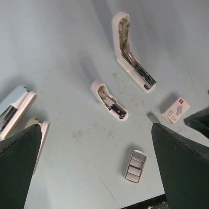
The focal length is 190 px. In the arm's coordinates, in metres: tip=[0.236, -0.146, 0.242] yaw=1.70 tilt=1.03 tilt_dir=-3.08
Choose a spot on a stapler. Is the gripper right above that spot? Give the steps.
Stapler: at (117, 109)
Going straight down, the gripper lands at: (84, 129)
Error right in the picture ≈ 0.066 m
Error up in the picture ≈ 0.039 m
Picture right, in the arm's axes = (cos(yaw), sin(yaw)) = (cos(1.70), sin(1.70)) = (-0.129, 0.992)
Picture up, in the arm's axes = (-sin(yaw), cos(yaw)) = (-0.992, -0.129)
Move = error right × picture right + error up × picture up = 0.066 × (-0.129, 0.992) + 0.039 × (-0.992, -0.129) = (-0.047, 0.060) m
New position = tip + move = (0.236, -0.146) + (-0.047, 0.060) = (0.189, -0.086) m
Distance to move = √((-0.047)² + 0.060²) = 0.076 m
Lined up (within 0.02 m)? 0.076 ≥ 0.02, so no
